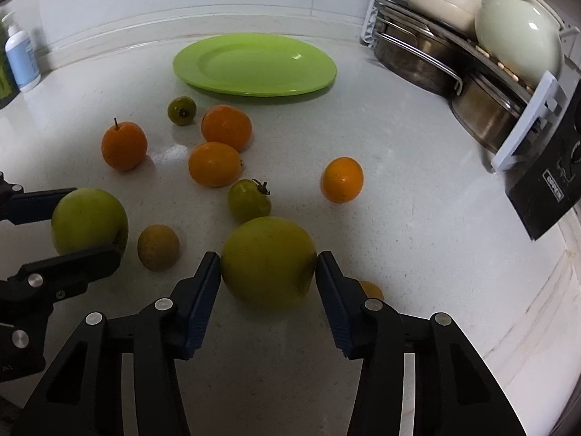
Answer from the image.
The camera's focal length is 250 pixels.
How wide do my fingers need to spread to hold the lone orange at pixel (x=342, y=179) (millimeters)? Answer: about 32 mm
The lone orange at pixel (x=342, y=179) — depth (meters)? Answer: about 0.168 m
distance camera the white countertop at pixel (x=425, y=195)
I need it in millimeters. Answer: about 200 mm
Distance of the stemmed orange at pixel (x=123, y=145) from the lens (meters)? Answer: about 0.166 m
